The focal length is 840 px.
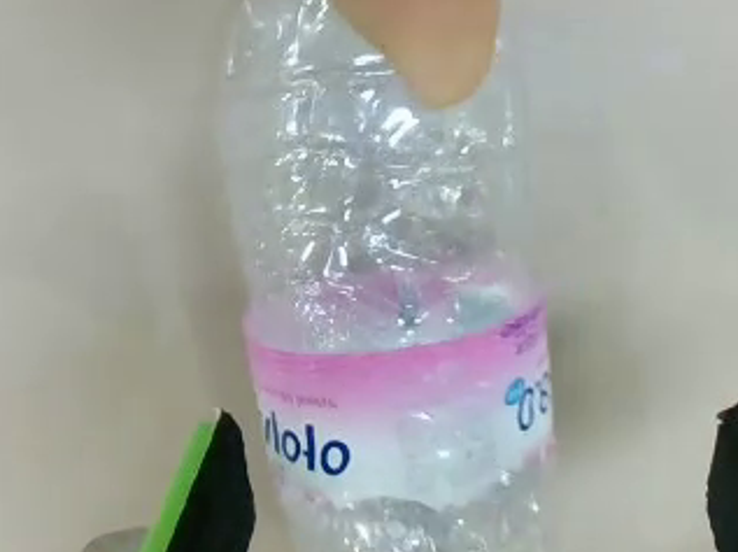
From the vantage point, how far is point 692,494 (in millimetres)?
201

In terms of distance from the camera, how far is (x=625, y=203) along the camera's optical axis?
0.182m

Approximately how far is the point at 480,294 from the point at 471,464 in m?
0.029

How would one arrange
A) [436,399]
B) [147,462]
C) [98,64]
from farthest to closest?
1. [147,462]
2. [98,64]
3. [436,399]

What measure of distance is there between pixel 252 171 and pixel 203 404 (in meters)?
0.065

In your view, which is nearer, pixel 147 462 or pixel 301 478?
pixel 301 478

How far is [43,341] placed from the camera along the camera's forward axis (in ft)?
0.590

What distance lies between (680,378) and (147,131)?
13.5 cm

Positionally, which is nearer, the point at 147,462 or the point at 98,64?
the point at 98,64

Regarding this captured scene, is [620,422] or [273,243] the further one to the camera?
[620,422]

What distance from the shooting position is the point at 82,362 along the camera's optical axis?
0.182m

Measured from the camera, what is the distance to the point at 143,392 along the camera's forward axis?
0.604 feet

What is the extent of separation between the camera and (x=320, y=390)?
0.136 metres

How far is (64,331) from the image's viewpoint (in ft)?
0.590

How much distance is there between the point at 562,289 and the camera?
0.186 m

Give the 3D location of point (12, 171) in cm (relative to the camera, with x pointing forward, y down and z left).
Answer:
(17.1, -2.2, 7.7)

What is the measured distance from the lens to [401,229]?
13.4 cm

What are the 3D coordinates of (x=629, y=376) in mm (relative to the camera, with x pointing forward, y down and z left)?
(192, 24, -61)

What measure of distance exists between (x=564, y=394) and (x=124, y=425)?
0.101 metres

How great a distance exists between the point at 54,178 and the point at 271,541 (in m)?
0.097

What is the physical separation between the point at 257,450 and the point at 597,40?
11.9 centimetres

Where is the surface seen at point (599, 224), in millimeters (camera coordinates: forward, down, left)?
(183, -11, -51)

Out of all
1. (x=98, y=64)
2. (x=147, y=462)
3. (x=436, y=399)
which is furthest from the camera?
(x=147, y=462)
